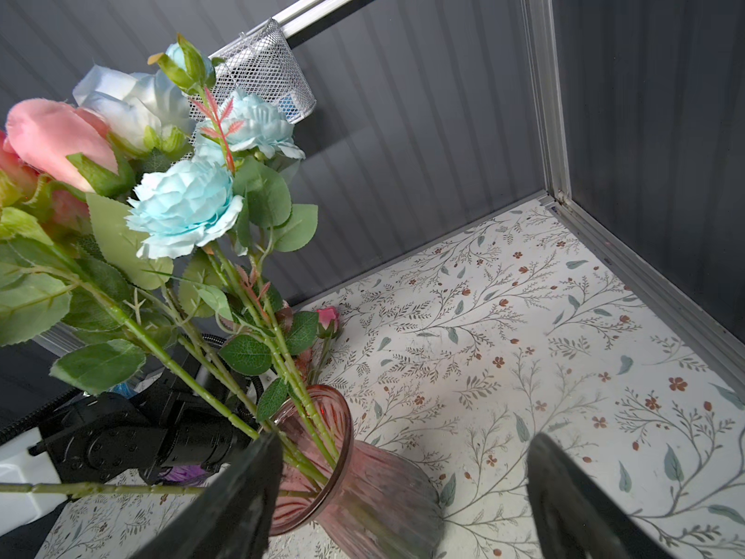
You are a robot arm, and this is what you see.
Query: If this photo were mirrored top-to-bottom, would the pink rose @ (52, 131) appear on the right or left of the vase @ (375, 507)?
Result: Left.
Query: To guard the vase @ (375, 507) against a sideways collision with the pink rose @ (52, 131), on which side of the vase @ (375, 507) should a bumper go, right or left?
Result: Left.
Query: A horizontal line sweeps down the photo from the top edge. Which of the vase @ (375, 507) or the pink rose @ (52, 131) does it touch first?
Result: The pink rose.
